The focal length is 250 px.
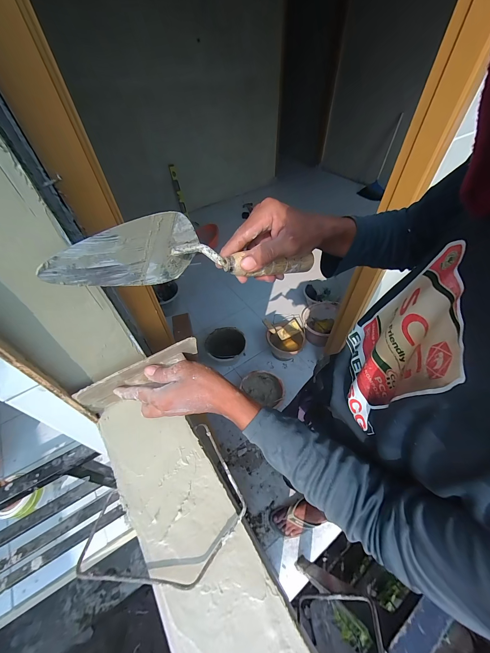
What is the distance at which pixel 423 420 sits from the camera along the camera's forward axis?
0.703ft

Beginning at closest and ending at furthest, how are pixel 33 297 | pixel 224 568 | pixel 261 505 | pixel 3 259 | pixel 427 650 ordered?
pixel 3 259
pixel 33 297
pixel 224 568
pixel 427 650
pixel 261 505

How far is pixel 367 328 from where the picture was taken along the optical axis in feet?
1.227

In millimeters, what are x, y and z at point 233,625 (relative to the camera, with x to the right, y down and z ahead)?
(-12, 303, 251)

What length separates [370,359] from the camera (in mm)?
324

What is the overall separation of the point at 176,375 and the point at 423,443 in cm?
27.9

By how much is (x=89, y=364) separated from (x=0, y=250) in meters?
0.169

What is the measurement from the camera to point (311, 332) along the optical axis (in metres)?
1.580

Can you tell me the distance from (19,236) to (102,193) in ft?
0.352

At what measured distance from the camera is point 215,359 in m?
1.487

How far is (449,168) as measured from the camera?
26.31 inches

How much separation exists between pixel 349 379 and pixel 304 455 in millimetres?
170

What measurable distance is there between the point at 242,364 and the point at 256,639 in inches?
55.13

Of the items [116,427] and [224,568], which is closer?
[224,568]

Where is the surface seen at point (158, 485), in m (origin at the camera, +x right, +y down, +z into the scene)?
(-0.115, 0.212, 0.330)

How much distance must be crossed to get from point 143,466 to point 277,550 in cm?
108.2

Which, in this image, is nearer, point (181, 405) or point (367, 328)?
point (181, 405)

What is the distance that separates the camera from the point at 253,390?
1.403 m

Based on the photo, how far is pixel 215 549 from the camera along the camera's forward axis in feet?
0.909

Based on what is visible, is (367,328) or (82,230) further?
(367,328)

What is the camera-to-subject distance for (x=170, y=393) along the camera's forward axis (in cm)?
32.1

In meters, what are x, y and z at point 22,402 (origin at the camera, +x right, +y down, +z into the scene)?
(-0.352, 0.120, 0.393)

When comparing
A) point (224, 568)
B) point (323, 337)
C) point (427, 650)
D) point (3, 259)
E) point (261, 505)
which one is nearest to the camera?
point (3, 259)
